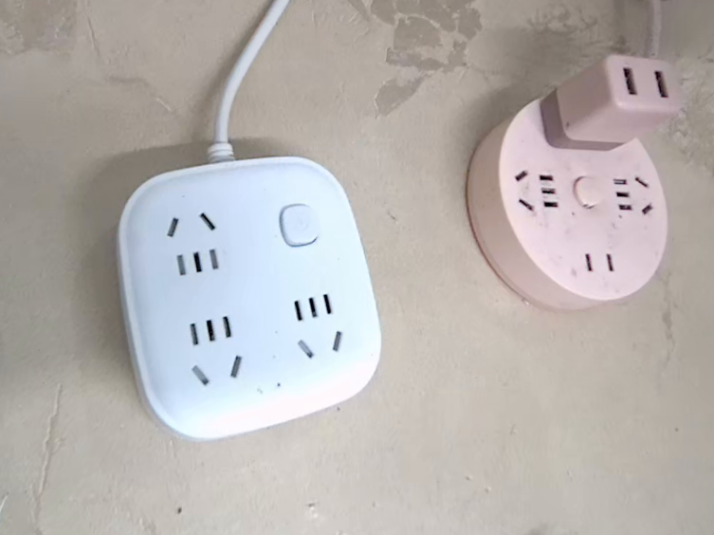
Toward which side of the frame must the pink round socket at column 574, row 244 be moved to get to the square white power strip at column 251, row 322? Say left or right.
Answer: left
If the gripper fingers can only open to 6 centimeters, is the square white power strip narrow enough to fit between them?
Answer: no
